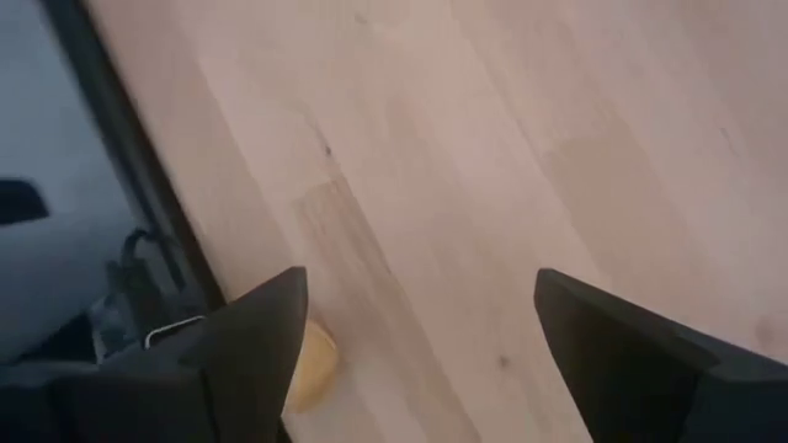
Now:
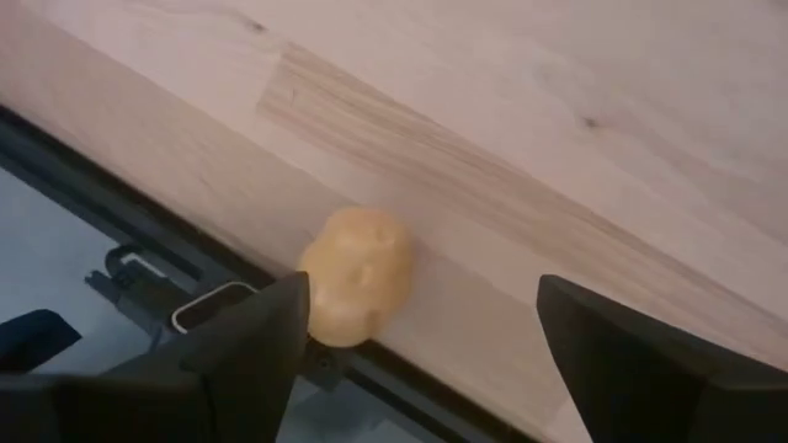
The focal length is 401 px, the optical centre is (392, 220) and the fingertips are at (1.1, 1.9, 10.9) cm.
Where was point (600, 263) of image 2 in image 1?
out of view
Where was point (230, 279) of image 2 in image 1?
[198, 311]
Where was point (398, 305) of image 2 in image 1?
[310, 405]
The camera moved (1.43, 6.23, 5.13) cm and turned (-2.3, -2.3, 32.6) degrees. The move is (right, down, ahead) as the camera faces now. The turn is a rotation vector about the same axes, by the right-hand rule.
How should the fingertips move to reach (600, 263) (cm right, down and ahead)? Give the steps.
Same point in image 1: out of view, so can't triangulate
Depth ≈ 16.5 cm
Right of the camera = (x - centre x) × depth / focal length = (600 - 392) × 16.5 / 401 = 8.6 cm
Down from the camera = (y - centre y) × depth / focal length = (263 - 220) × 16.5 / 401 = 1.8 cm
From the fingertips = (right, down, depth) - fingertips = (8.6, 1.8, 16.5) - (1.1, 1.9, 10.9) = (7.5, -0.1, 5.6) cm
Between the fingers? no
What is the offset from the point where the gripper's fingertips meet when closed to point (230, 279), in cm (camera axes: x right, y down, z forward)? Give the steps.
Same point in image 1: (198, 311)
Lens distortion: small
With the camera's turn undone = (198, 311) rotated by (2.3, 2.3, -32.6) degrees = (291, 377)
Shift in y = 377 - 279 = 98 px
Pixels from centre = 377 - 220 = 157 px
Depth = (focal length × move down - pixels from centre × move ahead) / shift = (401 × 6.23 - 157 × 5.13) / 98 = (2498.23 - 805.41) / 98 = 1692.82 / 98 = 17.3 cm
Right of the camera = (x - centre x) × depth / focal length = (230 - 392) × 17.3 / 401 = -7.0 cm
Down from the camera = (y - centre y) × depth / focal length = (279 - 220) × 17.3 / 401 = 2.5 cm
From the fingertips = (right, down, depth) - fingertips = (-7.0, 2.5, 17.3) - (1.1, 1.9, 10.9) = (-8.1, 0.6, 6.4) cm
Between the fingers? no
